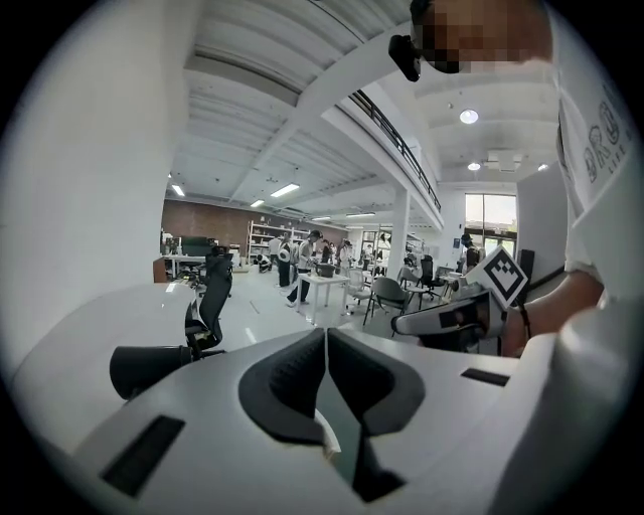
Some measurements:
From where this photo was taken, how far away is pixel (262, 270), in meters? 5.38 m
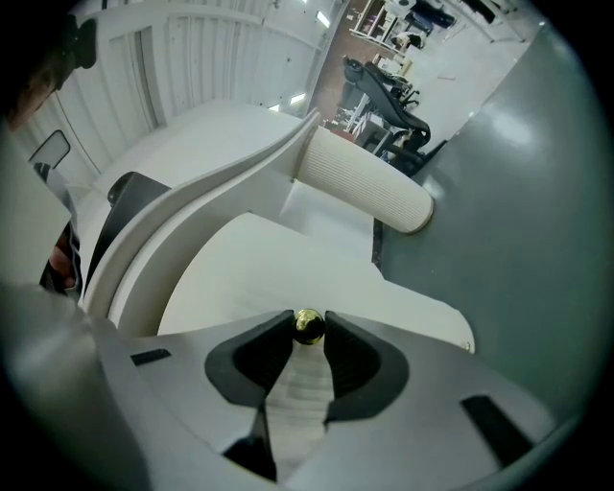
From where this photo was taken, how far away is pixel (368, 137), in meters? 1.15 m
